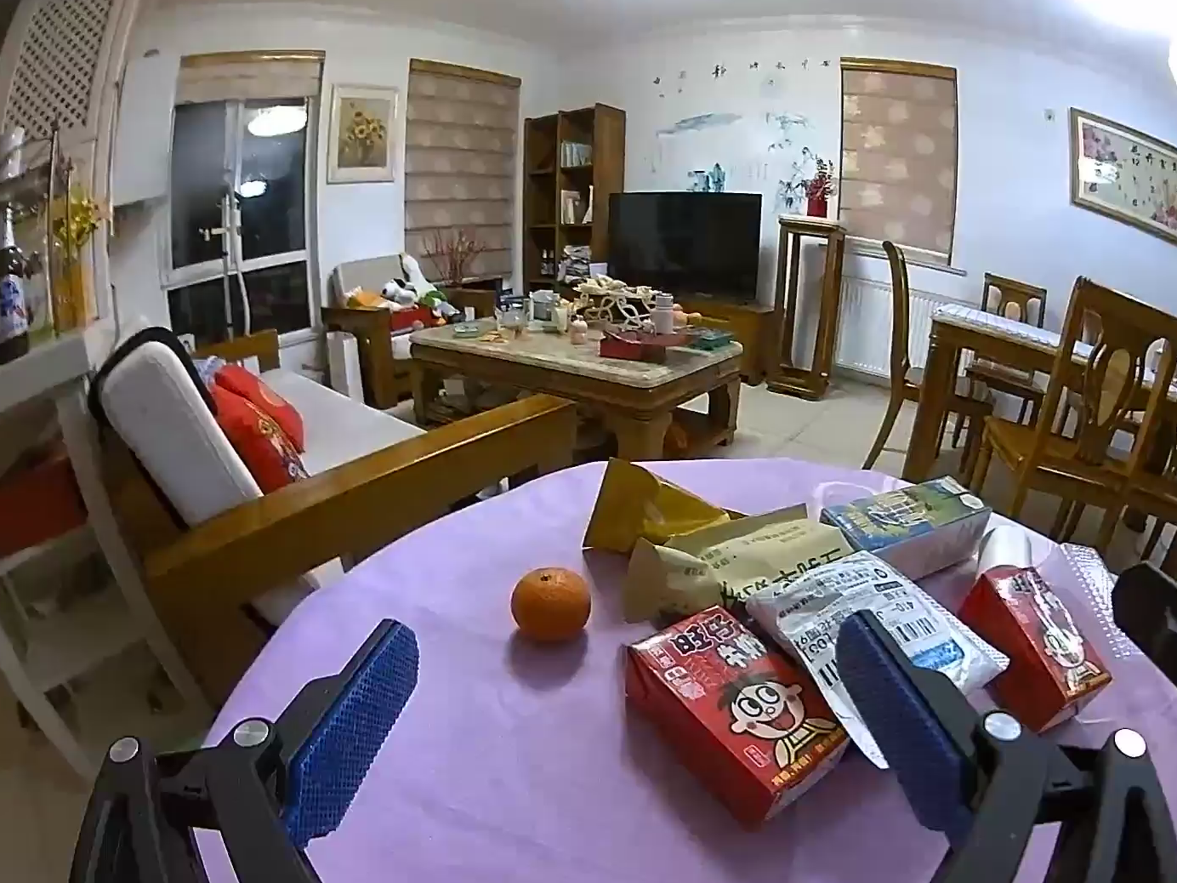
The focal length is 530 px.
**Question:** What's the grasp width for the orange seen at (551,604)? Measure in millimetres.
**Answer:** Approx. 40 mm.

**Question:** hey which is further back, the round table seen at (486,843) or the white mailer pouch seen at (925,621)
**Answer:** The white mailer pouch.

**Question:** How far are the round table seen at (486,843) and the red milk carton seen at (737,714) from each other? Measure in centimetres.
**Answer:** Approx. 10.3 cm.

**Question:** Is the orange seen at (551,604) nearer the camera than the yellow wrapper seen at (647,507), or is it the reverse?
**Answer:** The orange.

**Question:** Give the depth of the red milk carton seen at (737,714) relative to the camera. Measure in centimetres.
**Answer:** Approx. 17.3 cm.

